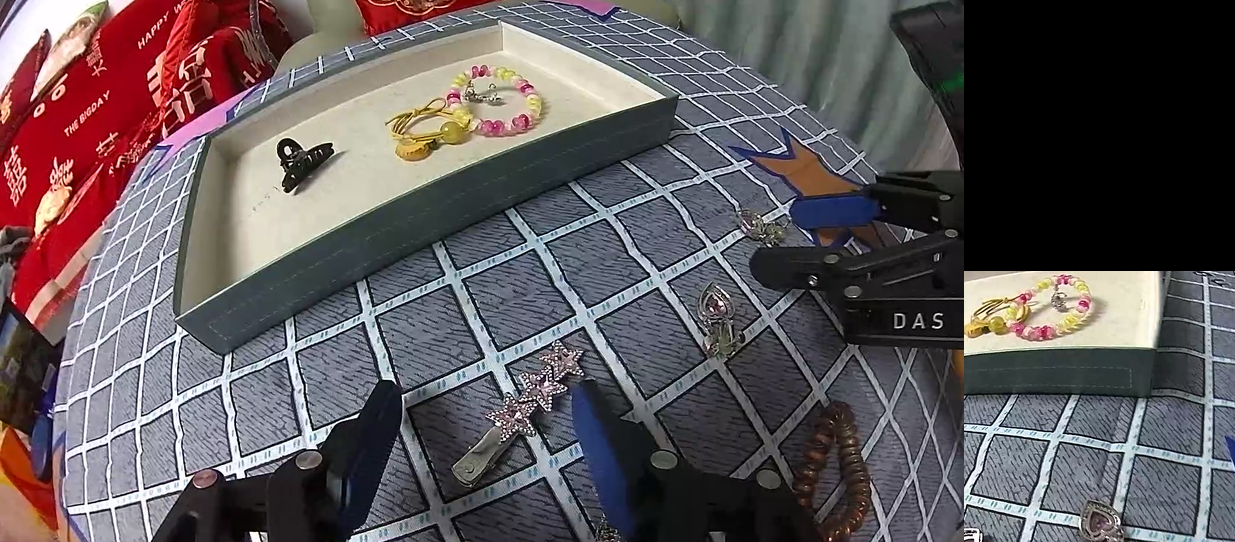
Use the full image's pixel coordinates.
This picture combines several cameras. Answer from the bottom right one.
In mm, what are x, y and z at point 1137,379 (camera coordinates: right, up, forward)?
(21, 15, 164)

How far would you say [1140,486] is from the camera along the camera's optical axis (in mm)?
135

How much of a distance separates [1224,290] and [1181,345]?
0.12 m

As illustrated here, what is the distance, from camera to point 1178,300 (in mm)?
252

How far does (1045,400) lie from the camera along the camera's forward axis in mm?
179

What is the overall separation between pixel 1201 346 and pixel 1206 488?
112 mm

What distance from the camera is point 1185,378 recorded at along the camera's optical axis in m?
0.18

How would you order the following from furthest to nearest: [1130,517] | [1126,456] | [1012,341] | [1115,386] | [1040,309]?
[1040,309] > [1012,341] > [1115,386] > [1126,456] > [1130,517]

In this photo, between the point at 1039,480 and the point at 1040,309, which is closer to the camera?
the point at 1039,480

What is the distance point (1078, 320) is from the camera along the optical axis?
0.722 ft

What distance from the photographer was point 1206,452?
0.15 m

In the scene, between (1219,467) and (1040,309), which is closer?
(1219,467)

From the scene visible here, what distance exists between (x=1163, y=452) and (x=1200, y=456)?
19 millimetres

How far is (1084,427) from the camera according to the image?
160 mm

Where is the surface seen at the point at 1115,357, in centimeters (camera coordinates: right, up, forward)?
(0.8, 2.6, 15.3)

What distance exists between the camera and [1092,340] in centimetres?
21.2

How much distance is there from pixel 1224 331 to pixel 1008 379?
0.16m
